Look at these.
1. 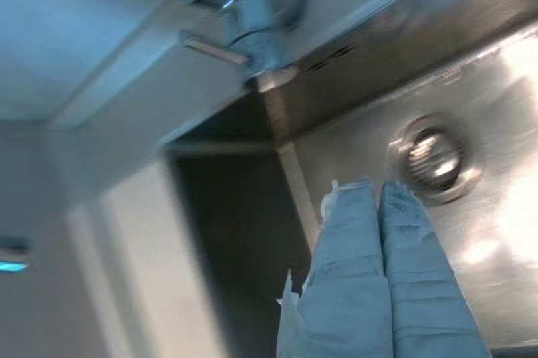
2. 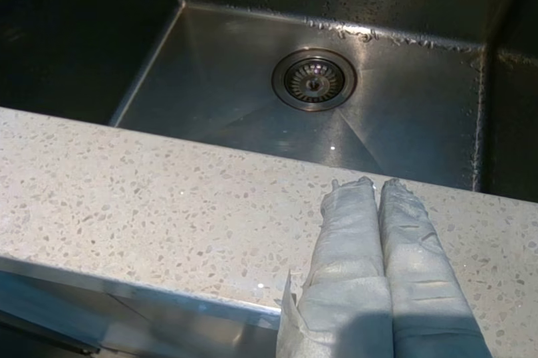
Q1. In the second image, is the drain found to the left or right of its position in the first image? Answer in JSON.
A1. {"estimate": "left"}

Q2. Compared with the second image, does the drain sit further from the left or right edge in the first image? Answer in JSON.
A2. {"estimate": "left"}

